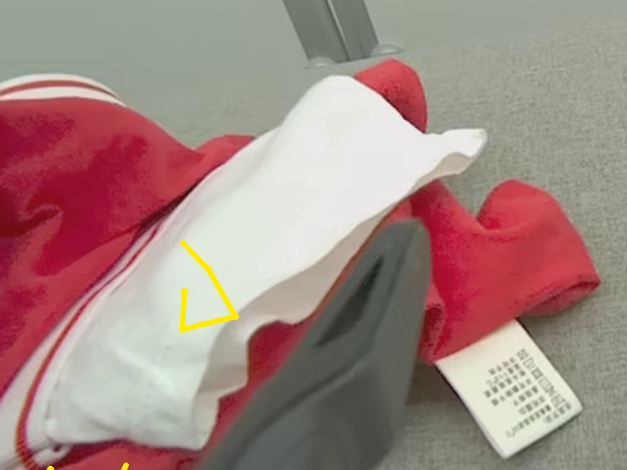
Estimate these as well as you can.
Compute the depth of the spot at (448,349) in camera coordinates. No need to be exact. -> 0.20 m
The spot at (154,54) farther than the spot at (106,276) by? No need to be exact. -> 0.56 m
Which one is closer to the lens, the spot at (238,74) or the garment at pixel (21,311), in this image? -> The garment at pixel (21,311)
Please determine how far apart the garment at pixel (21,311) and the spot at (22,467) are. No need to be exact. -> 0.04 m
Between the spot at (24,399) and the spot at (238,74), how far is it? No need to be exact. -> 0.63 m
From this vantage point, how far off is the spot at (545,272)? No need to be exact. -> 0.21 m
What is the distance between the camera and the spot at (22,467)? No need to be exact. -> 0.21 m
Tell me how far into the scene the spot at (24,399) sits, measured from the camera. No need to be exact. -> 0.21 m
